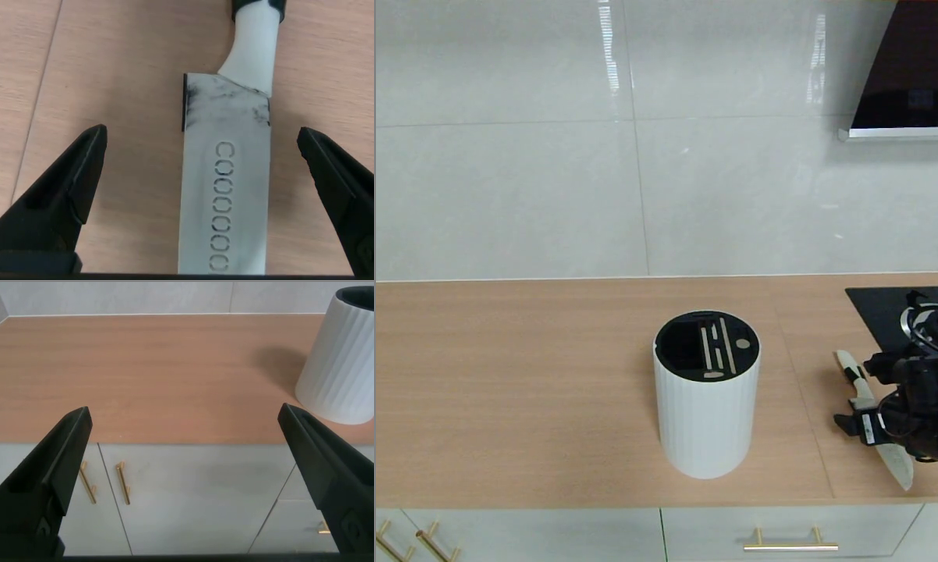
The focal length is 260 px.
* **the holder seen at 359,355 depth (from camera) (inches):** 14
* **the spot at pixel 273,339/the spot at pixel 25,524 farther from lens:** spot at pixel 273,339
* **the holder seen at 359,355 to the spot at pixel 25,524 dist (inches):** 17
